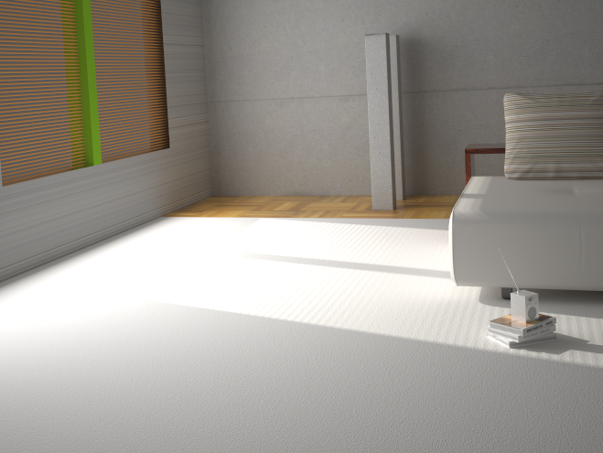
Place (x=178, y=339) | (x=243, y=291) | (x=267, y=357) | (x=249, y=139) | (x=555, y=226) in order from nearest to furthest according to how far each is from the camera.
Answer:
1. (x=267, y=357)
2. (x=178, y=339)
3. (x=555, y=226)
4. (x=243, y=291)
5. (x=249, y=139)

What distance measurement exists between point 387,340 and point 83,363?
1.49 metres

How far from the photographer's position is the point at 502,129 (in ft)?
27.4

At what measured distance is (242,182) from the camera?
30.3 ft

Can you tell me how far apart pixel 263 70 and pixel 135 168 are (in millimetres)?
2161

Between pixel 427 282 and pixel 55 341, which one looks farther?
pixel 427 282

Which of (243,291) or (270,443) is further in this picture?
(243,291)

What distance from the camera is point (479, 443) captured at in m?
3.01

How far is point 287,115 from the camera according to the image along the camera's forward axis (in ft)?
29.3

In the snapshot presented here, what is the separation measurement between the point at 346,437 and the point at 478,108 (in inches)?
232

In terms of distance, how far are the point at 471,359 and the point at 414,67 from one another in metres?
5.18

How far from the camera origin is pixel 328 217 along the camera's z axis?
7.64 metres

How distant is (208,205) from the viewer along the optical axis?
867cm

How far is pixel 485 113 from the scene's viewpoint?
8.38 m

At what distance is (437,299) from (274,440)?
78.0 inches

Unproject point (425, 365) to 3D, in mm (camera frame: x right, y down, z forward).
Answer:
(550, 618, 3777)

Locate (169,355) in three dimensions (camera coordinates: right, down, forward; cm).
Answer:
(-65, 63, 401)

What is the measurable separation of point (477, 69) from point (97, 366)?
5685 mm

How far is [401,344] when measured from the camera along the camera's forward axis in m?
4.07

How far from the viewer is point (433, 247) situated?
6176mm

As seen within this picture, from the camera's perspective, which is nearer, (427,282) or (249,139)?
(427,282)

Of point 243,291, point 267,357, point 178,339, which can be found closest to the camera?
point 267,357

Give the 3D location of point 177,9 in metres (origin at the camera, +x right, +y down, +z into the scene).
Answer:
(-1.31, -2.30, 8.36)
